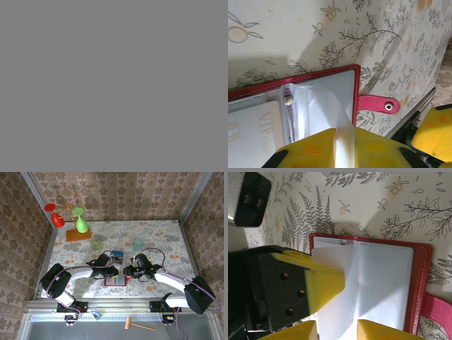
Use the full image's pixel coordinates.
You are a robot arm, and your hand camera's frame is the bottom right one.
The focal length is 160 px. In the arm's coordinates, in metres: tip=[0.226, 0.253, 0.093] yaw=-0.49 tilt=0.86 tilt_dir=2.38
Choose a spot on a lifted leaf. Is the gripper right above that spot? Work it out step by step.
Lifted leaf: at (338, 304)
Going straight down, the gripper lands at: (396, 293)
Error right in the picture ≈ -0.043 m
Error up in the picture ≈ -0.015 m
Picture right, in the arm's axes = (cos(yaw), sin(yaw)) = (cos(-0.49), sin(-0.49)) = (0.882, -0.471)
Picture up, in the arm's axes = (-sin(yaw), cos(yaw)) = (0.471, 0.882)
Move = error right × picture right + error up × picture up = -0.043 × (0.882, -0.471) + (-0.015) × (0.471, 0.882) = (-0.045, 0.007) m
Target = tip + move = (0.226, 0.253) + (-0.045, 0.007) = (0.181, 0.260) m
Length of the move = √((-0.045)² + 0.007²) = 0.046 m
Lined up (within 0.02 m)? 0.046 ≥ 0.02, so no
